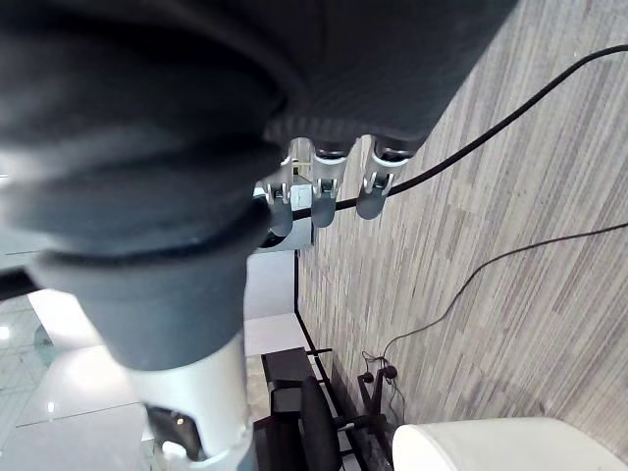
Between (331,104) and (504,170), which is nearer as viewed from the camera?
(331,104)

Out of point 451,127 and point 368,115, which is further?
point 451,127

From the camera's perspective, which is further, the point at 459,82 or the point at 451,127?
the point at 451,127

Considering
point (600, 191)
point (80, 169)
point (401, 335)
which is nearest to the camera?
point (80, 169)

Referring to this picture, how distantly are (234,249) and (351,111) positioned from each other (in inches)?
1.66

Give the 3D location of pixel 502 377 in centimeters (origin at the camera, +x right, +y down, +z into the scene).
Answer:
(59.0, 39.0, 88.1)

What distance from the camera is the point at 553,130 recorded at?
2.091 feet

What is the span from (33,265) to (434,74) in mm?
92

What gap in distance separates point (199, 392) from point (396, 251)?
1.331 metres

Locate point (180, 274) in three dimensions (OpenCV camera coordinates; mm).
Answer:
(-28, 6, 65)

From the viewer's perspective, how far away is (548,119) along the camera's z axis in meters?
0.644

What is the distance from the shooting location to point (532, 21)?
63.4cm

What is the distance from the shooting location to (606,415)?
0.620 m

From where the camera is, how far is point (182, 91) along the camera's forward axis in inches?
1.73

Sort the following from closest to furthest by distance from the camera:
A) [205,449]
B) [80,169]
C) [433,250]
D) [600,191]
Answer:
[80,169], [205,449], [600,191], [433,250]

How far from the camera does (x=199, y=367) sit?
9.3 centimetres

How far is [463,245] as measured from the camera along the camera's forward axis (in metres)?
0.947

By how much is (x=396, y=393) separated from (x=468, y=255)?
100.8 cm

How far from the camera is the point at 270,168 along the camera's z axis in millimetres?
63

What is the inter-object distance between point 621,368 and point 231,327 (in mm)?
858

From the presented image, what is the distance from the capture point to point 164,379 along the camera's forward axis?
91 mm

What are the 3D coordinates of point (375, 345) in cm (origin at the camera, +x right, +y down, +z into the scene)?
(40.4, 57.7, 172.5)

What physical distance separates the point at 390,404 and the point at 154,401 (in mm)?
1800
